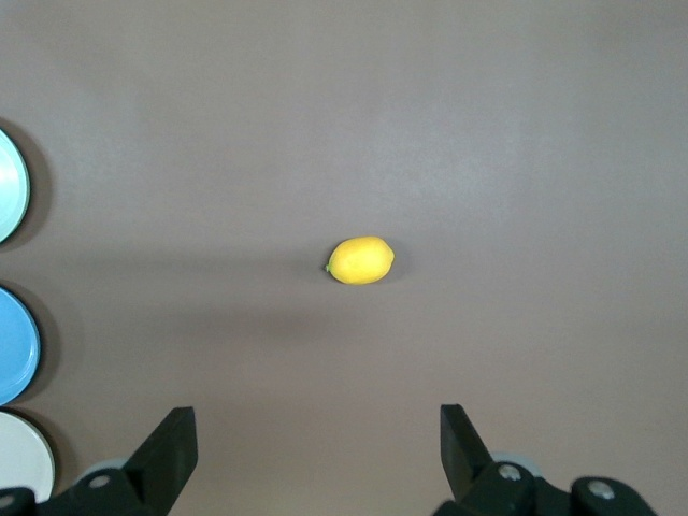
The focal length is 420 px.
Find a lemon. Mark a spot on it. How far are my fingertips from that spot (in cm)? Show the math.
Where the fingertips would meet: pixel (319, 411), depth ≈ 16.4 cm
Lemon: pixel (361, 260), depth ≈ 53.2 cm
Forward = object depth − fingertip depth = 53.2 − 16.4 = 36.8 cm
Right of the fingertips ≈ 3.0 cm
Down from the fingertips ≈ -5.8 cm
Distance = √(forward² + right² + down²) = √(36.8² + 3.0² + (-5.8)²) = 37.4 cm
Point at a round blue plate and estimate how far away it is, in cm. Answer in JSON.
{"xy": [19, 343], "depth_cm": 59.4}
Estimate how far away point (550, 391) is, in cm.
60.2
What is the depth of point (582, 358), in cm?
59.4
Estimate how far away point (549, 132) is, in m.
0.552
